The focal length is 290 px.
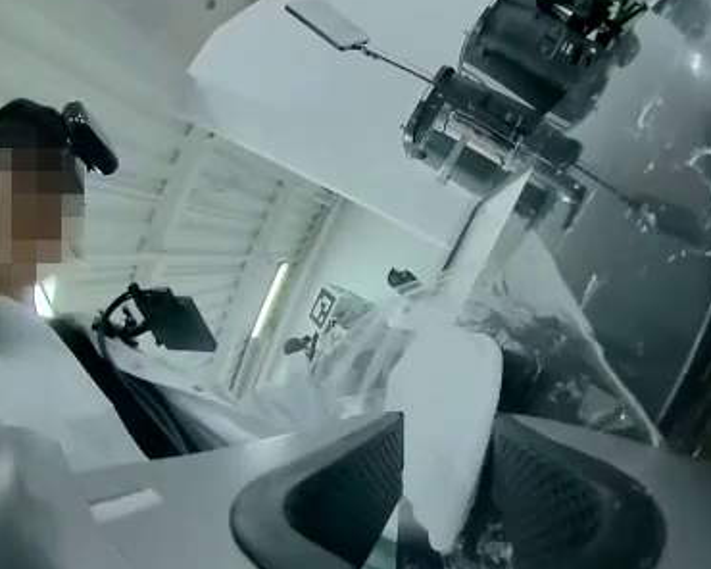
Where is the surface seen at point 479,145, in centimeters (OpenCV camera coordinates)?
(21.8, -26.4, 47.2)

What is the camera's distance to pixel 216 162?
2.476 m

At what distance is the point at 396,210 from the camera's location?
1336 millimetres

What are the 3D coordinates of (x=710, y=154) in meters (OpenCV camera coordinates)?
(0.125, -0.050, 0.049)

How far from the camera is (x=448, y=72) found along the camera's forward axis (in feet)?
4.259

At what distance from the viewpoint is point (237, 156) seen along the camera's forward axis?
8.753 ft

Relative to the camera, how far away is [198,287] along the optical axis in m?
3.183

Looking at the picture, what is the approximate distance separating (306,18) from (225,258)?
274.1 centimetres

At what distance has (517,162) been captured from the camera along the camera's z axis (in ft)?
1.424

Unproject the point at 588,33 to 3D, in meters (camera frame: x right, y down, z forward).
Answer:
(1.468, -1.803, 1.173)

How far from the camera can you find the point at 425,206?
4.277ft

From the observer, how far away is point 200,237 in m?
2.826

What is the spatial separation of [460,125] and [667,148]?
463mm

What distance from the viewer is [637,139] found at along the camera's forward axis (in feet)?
0.321

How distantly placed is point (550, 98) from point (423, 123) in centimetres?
91.6

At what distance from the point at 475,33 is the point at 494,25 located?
0.442 ft
